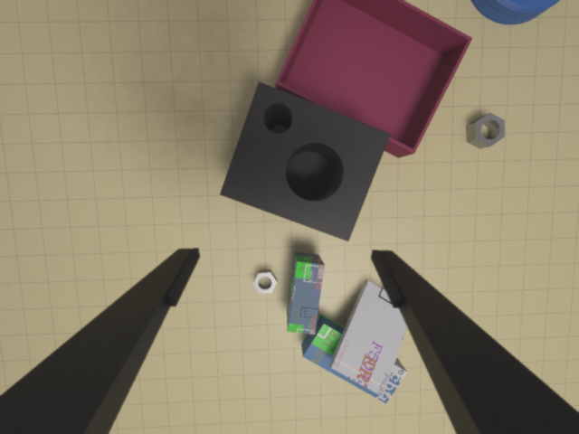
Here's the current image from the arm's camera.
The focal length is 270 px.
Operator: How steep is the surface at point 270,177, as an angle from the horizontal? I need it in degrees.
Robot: 0
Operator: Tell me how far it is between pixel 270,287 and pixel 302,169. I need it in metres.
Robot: 0.112
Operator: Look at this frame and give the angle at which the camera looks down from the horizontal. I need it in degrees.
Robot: 84
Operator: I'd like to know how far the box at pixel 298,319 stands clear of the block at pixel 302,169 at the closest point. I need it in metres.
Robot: 0.027
